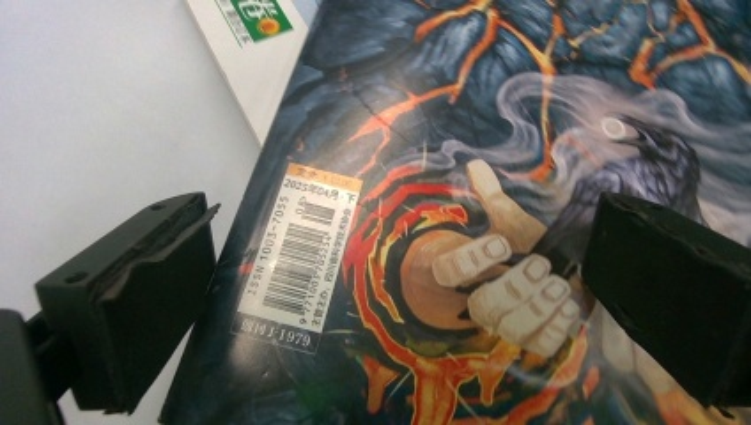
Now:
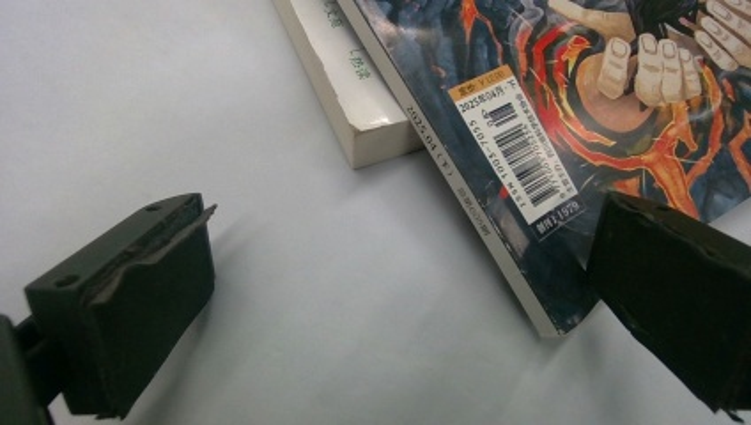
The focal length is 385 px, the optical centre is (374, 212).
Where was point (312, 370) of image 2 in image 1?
out of view
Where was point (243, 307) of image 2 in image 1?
out of view
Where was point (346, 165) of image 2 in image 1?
out of view
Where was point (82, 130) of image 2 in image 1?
out of view
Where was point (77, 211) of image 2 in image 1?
out of view
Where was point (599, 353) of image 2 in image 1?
out of view
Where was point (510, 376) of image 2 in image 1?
out of view
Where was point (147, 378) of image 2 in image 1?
on the gripper
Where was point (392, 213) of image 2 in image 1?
out of view
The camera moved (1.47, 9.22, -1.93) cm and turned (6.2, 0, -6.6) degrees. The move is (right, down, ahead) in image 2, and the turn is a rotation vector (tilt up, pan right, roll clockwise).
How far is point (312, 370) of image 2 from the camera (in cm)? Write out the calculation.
Match in image 1: out of view, so can't triangulate
Estimated depth: about 9.1 cm
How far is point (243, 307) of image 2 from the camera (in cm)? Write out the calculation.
Match in image 1: out of view, so can't triangulate
Estimated depth: about 9.5 cm
